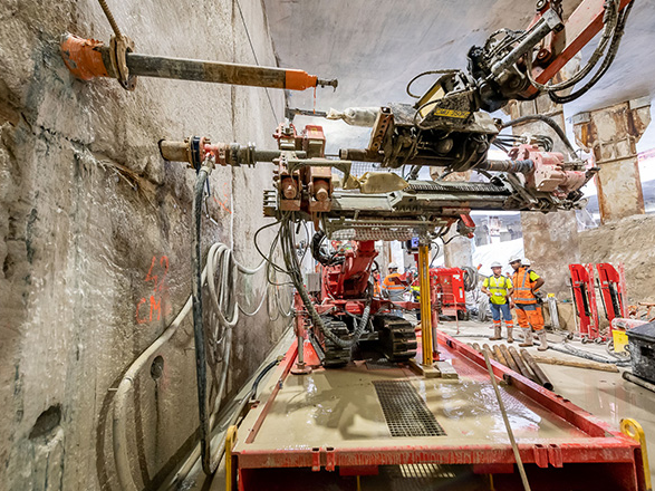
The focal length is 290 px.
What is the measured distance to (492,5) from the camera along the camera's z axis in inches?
224

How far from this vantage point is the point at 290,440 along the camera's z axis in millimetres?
2103

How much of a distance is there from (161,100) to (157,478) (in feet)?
9.08

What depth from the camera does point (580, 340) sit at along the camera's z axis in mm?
6752

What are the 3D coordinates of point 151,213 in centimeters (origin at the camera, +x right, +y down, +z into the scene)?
(-126, -23, 208)

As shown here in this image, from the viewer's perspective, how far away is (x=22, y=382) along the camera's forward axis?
114cm

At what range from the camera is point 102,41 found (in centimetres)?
158

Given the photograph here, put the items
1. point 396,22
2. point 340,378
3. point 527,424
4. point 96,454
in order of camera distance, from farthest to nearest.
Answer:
point 396,22
point 340,378
point 527,424
point 96,454

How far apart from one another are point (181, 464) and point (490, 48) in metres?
4.07

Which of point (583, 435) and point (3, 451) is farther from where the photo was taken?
point (583, 435)

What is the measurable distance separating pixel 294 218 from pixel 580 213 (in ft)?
75.5

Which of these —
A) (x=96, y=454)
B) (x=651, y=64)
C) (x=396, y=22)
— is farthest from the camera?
(x=651, y=64)

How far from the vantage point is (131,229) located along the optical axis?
6.04 feet

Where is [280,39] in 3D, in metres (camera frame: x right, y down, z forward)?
(-1.05, -4.62, 6.51)

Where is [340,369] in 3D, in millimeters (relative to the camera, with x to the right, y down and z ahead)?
(174, 1600, 3726)

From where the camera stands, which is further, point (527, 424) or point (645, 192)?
point (645, 192)

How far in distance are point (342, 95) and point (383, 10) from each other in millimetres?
2856

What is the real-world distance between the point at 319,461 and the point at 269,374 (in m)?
2.76

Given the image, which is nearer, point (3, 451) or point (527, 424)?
point (3, 451)

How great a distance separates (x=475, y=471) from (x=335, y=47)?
771 centimetres

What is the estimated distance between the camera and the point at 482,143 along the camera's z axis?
2.51 m

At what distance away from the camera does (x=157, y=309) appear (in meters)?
2.11

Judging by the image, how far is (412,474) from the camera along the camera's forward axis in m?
2.21
